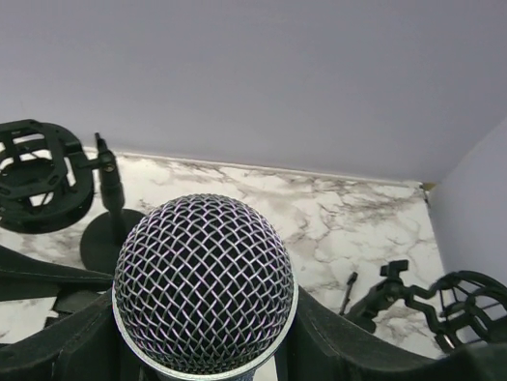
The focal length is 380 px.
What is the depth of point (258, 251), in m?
0.098
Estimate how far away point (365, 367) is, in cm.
5.8
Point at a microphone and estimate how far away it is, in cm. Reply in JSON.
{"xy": [203, 280], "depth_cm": 9.2}
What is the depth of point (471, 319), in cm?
31.2
